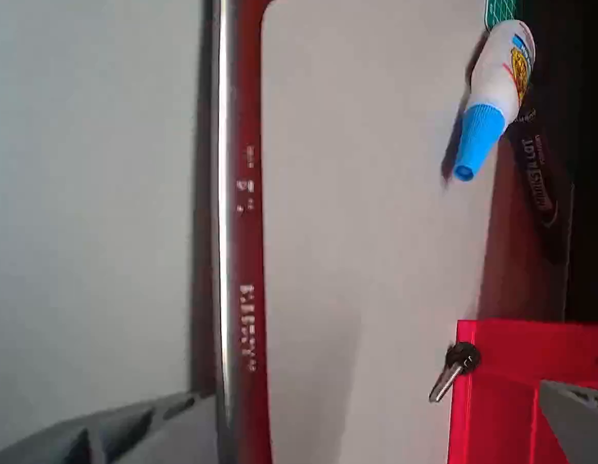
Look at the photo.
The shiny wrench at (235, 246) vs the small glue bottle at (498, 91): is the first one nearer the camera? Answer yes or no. Yes.
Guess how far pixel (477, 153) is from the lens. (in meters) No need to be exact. 0.21 m.
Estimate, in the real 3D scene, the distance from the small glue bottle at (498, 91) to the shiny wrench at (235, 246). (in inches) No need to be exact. 6 in.
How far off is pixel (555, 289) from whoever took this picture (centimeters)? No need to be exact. 38 cm.
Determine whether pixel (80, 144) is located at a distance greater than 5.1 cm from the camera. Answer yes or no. Yes.
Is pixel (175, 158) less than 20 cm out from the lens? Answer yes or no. Yes.
